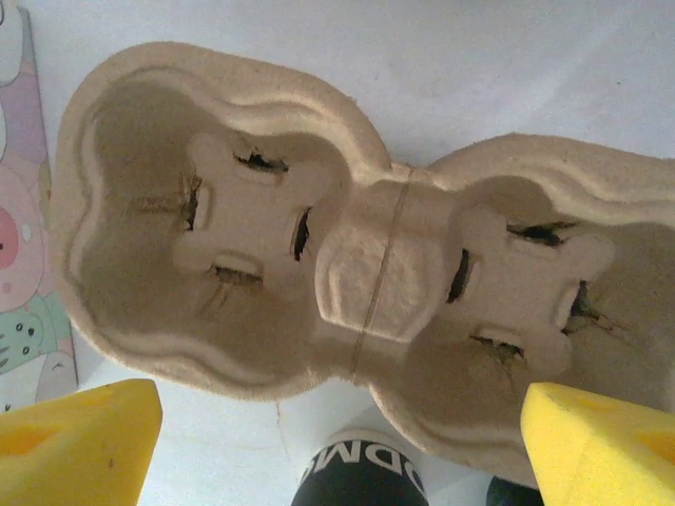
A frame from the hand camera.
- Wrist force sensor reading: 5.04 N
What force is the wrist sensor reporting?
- The wrist sensor is reporting 5.04 N.
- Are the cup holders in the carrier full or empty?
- They are empty
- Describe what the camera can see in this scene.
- A moulded cardboard drink carrier with two cup wells lies on a pale surface. Below it is part of a dark object with white lettering, and a colourful sheet with cartoon animals is at the left edge. Two gripper fingers reach in from the bottom corners.
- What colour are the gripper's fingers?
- Yellow
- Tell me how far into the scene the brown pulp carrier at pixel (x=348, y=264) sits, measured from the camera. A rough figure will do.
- About 12 centimetres
